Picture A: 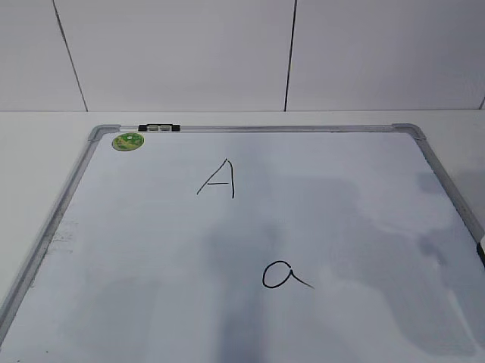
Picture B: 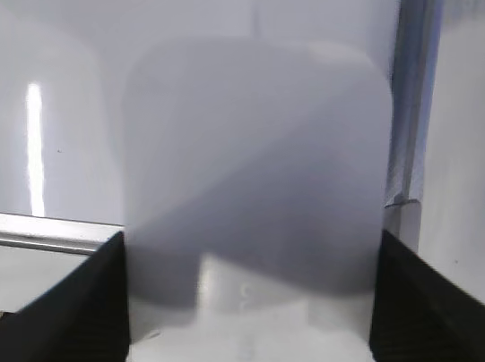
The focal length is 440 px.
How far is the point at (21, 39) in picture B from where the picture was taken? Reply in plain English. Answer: From where the picture was taken, the point at (21, 39) in picture B is about 22.6 cm away.
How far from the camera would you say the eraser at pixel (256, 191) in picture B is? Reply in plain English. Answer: The eraser at pixel (256, 191) in picture B has a depth from the camera of 10.4 cm.
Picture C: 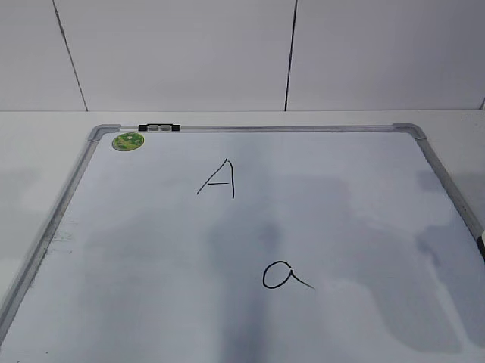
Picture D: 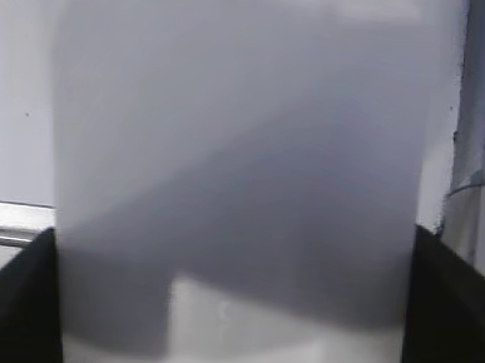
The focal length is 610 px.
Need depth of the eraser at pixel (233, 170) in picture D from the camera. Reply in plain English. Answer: The z-distance from the camera to the eraser at pixel (233, 170) in picture D is 10.3 cm.
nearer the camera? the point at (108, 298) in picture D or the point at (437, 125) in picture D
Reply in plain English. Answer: Measured from the camera, the closer of the point at (108, 298) in picture D and the point at (437, 125) in picture D is the point at (108, 298) in picture D.
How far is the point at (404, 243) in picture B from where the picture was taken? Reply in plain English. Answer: The point at (404, 243) in picture B has a depth from the camera of 21.2 cm.
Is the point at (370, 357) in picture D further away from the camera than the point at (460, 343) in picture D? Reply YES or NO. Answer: YES
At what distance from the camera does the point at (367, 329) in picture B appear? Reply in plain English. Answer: From where the picture was taken, the point at (367, 329) in picture B is about 11.1 cm away.
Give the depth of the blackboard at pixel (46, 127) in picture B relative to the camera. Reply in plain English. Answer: The blackboard at pixel (46, 127) in picture B is at a depth of 23.5 cm.
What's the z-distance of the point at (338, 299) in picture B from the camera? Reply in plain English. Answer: Judging by eye, the point at (338, 299) in picture B is 10.9 cm from the camera.
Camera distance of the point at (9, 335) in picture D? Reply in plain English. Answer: Relative to the camera, the point at (9, 335) in picture D sits at a depth of 8.6 cm.
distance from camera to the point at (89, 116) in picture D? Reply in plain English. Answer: The depth of the point at (89, 116) in picture D is 10.1 cm.
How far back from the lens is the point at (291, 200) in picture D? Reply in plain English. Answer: The photo places the point at (291, 200) in picture D at a depth of 10.5 cm.
